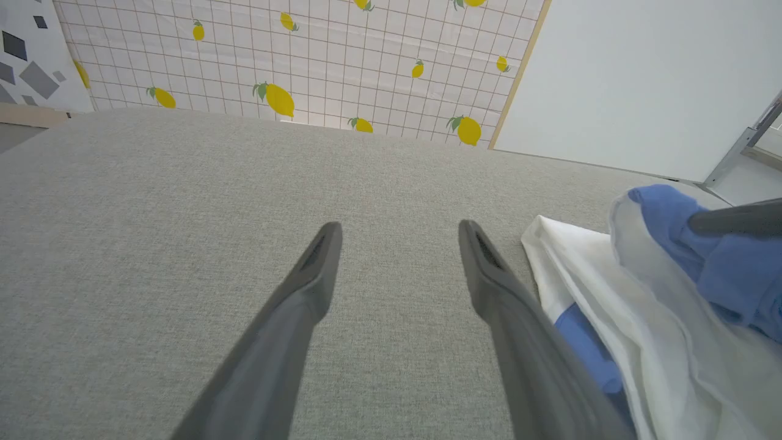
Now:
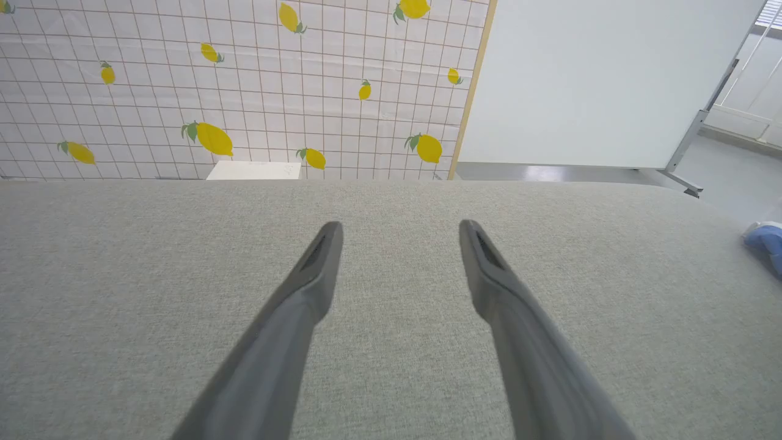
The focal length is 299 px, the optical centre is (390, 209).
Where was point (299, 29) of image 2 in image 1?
[368, 7]
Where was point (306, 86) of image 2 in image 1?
[366, 60]
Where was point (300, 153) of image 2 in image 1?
[352, 121]
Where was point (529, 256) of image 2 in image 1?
[547, 204]
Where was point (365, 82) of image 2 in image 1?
[419, 61]
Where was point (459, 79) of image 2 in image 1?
[507, 68]
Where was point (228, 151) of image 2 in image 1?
[290, 113]
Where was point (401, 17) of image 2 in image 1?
[460, 4]
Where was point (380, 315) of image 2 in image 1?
[431, 216]
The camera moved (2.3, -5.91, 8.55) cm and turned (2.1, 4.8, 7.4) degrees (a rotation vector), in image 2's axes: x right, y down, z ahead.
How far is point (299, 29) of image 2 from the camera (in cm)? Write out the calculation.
Same point in image 1: (368, 7)
Lens distortion: small
Without the rotation = (368, 7) rotated by (-2.1, -4.8, -7.4) degrees = (318, 26)
Disparity in x = 318 - 299 = 19 px
Pixels from centre = 318 - 390 = -72 px
Depth = (focal length * move right - pixels from centre * move ahead) / disparity = (299 * 2.3 - (-72) * 8.55) / 19 = (687.7 - (-615.6)) / 19 = 1303.3 / 19 = 68.6 cm
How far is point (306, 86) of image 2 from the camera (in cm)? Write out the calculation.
Same point in image 1: (366, 60)
Lens distortion: small
Without the rotation = (366, 60) rotated by (-2.1, -4.8, -7.4) degrees = (323, 78)
Disparity in x = 323 - 306 = 17 px
Pixels from centre = 323 - 390 = -67 px
Depth = (focal length * move right - pixels from centre * move ahead) / disparity = (299 * 2.3 - (-67) * 8.55) / 17 = (687.7 - (-572.85)) / 17 = 1260.55 / 17 = 74.1 cm
